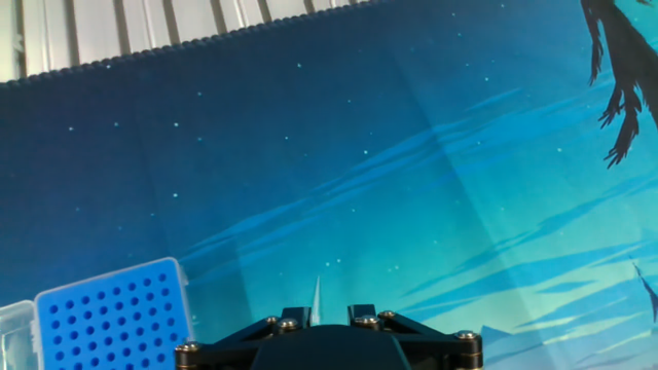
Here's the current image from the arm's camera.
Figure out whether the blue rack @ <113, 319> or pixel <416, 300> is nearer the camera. blue rack @ <113, 319>
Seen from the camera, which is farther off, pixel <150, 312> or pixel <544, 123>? pixel <544, 123>
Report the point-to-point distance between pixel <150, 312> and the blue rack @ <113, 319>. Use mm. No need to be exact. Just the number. 21
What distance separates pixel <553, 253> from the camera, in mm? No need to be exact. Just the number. 349
